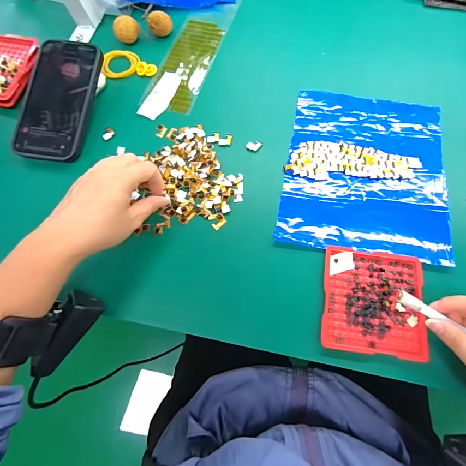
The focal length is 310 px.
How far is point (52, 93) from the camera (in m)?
0.39
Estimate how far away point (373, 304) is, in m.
0.31
